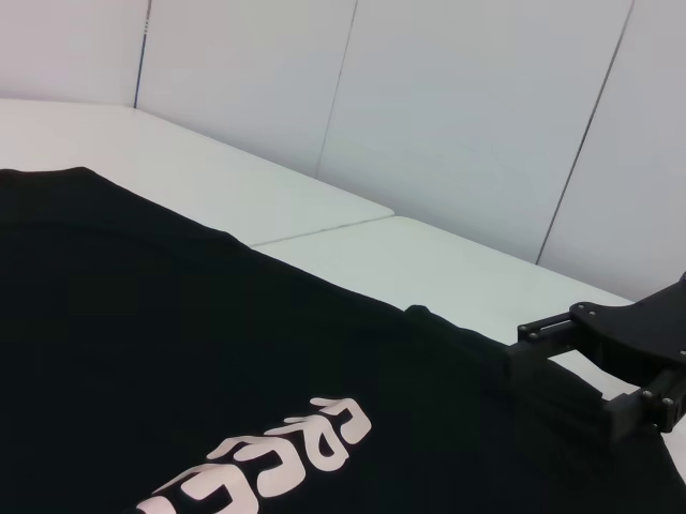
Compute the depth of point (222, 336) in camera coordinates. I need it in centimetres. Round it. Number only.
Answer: 46
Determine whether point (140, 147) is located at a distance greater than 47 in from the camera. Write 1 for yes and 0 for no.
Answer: 0
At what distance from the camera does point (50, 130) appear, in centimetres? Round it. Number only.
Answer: 88
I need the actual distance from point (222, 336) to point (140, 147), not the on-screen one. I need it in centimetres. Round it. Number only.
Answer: 54
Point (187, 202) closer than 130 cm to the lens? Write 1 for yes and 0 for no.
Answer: 1
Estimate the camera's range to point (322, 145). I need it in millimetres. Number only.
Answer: 1008
